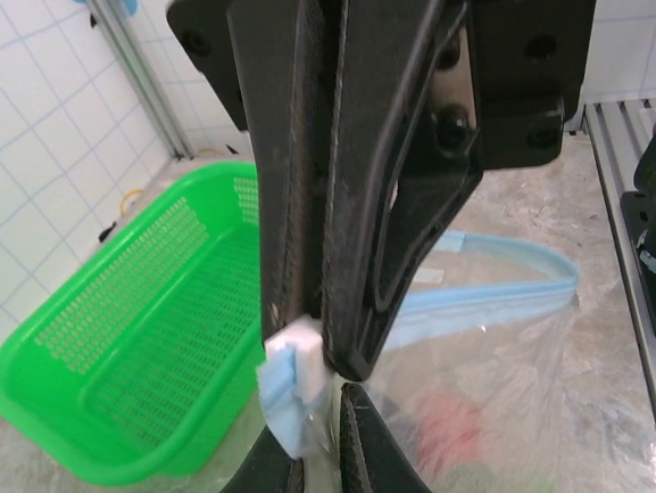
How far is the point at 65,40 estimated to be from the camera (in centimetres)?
68.6

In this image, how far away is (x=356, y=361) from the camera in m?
0.08

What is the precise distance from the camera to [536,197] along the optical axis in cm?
55.3

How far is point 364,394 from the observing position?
8.7 centimetres

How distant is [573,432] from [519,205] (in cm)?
28.2

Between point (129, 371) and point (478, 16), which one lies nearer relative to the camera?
point (478, 16)

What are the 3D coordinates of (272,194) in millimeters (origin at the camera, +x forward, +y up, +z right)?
(82, 10, -10)

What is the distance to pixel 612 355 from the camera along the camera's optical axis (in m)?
0.39

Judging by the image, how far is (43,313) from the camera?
468 millimetres

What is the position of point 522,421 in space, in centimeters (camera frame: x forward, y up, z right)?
(36.6, -14.5, 16.1)

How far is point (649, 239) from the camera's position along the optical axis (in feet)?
1.41

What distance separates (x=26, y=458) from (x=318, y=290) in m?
0.54

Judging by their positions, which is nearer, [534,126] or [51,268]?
[534,126]

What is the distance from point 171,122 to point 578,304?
2.521 feet

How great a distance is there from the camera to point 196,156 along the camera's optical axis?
2.965 ft

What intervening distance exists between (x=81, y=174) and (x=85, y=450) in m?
0.50

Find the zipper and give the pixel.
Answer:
(525, 262)
